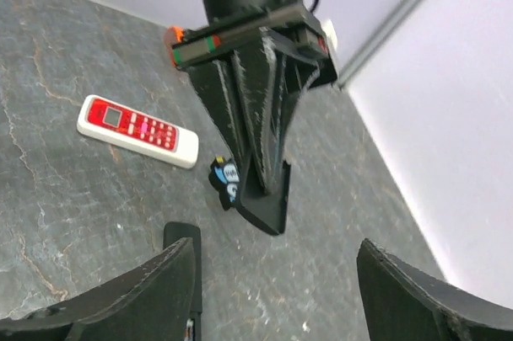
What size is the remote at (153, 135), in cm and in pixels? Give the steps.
Physical span: about 13.2 cm
Edge pixels: (80, 111), (197, 150)
Span in pixels = sqrt((197 - 80)^2 + (150 - 111)^2) = 123 px
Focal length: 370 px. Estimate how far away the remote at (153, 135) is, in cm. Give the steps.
Depth = focal length * physical span / span in pixels = 370 * 13.2 / 123 = 39.7 cm
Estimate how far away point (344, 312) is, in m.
0.46
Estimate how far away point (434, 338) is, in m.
0.07
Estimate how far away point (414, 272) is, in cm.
10.4
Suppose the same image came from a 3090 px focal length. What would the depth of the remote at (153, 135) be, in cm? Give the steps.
Depth = focal length * physical span / span in pixels = 3090 * 13.2 / 123 = 331.6 cm
